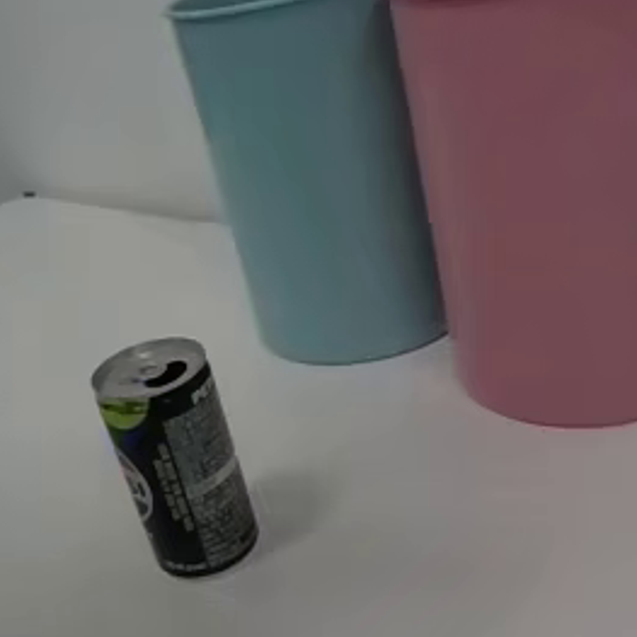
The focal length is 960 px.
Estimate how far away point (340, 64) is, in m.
0.504
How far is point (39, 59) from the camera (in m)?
0.972
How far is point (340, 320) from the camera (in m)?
0.584
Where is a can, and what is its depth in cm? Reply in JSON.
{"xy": [178, 461], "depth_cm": 41.5}
